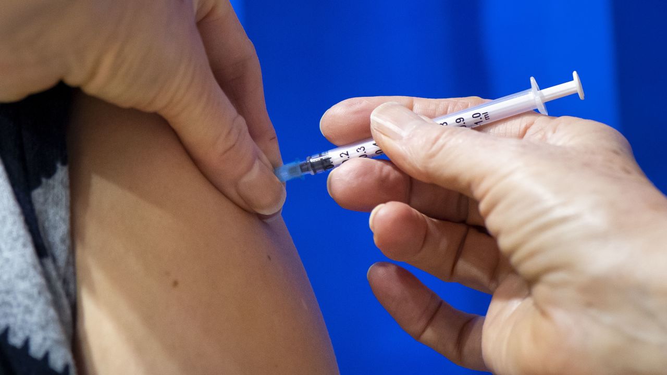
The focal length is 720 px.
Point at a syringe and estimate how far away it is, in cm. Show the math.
Pixel: (448, 119)
Endpoints: (278, 175), (579, 85)
Apparent span = √((579 − 278)² + (175 − 85)²) = 314 px
True span ≈ 10.2 cm
Depth = focal length × true span / apparent span = 720 × 10.2 / 314 = 23.4 cm
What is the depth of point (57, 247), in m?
0.18
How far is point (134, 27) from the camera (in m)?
0.18
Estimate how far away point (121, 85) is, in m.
0.18
